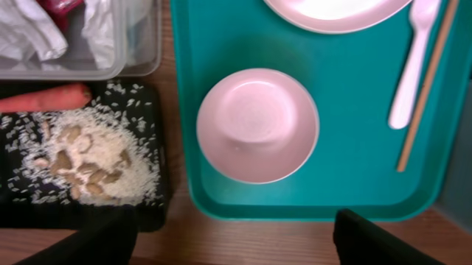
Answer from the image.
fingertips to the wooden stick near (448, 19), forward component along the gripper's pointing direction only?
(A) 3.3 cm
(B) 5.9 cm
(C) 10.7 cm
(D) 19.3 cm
D

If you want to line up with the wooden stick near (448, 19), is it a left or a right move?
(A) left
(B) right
B

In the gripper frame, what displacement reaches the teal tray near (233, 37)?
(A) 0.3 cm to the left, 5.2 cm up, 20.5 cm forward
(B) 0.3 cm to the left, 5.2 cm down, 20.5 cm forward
A

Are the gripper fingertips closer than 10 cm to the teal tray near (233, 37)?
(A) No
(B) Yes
A

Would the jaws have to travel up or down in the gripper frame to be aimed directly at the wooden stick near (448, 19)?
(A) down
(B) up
B

